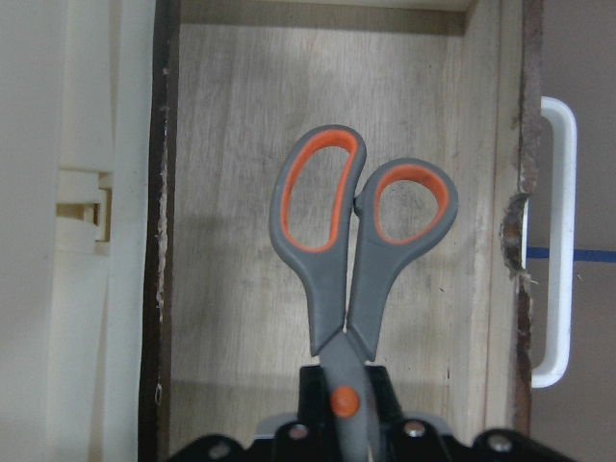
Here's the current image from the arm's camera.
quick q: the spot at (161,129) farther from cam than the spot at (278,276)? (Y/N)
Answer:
N
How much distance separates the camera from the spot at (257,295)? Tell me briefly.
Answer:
The spot at (257,295) sits about 28.9 centimeters away.
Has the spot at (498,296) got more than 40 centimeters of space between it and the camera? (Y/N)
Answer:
N
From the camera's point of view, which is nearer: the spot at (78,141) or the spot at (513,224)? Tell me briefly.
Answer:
The spot at (78,141) is the nearer one.
